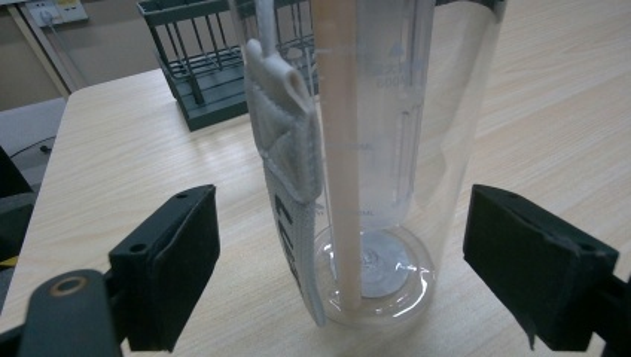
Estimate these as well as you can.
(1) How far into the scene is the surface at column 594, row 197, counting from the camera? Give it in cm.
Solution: 19.4 cm
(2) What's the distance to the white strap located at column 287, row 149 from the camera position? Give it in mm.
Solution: 72 mm
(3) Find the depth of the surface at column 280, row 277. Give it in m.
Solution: 0.172 m
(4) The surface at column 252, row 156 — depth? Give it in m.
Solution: 0.266 m
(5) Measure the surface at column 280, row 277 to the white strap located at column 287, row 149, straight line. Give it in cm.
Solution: 11.6 cm
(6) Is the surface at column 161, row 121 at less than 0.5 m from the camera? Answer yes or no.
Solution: yes
